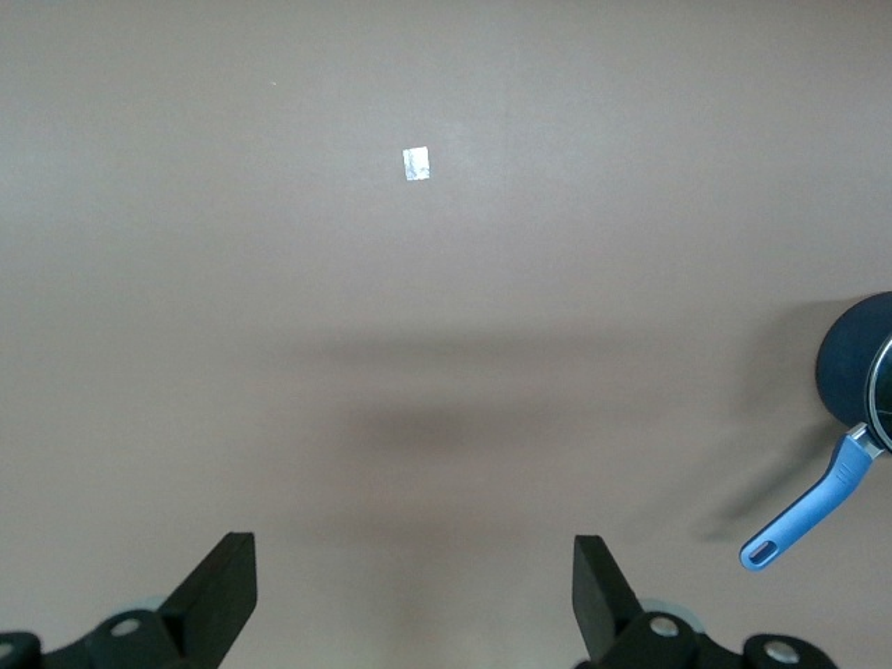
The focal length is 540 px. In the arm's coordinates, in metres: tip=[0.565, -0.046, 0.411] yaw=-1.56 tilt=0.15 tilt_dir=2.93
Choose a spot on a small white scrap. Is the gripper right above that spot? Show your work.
Small white scrap: at (416, 165)
Going straight down, the gripper lands at: (453, 309)
Offset right in the picture ≈ -0.035 m
Offset up in the picture ≈ 0.146 m
Picture right, in the arm's axes = (cos(yaw), sin(yaw)) = (cos(-1.56), sin(-1.56)) = (0.011, -1.000)
Picture up, in the arm's axes = (-sin(yaw), cos(yaw)) = (1.000, 0.011)
Move = offset right · picture right + offset up · picture up = -0.035 · (0.011, -1.000) + 0.146 · (1.000, 0.011) = (0.146, 0.037) m
Target = tip + move = (0.565, -0.046) + (0.146, 0.037) = (0.711, -0.009) m
Distance to move = √(0.146² + 0.037²) = 0.151 m
Lined up (within 0.02 m)? 0.151 ≥ 0.02, so no
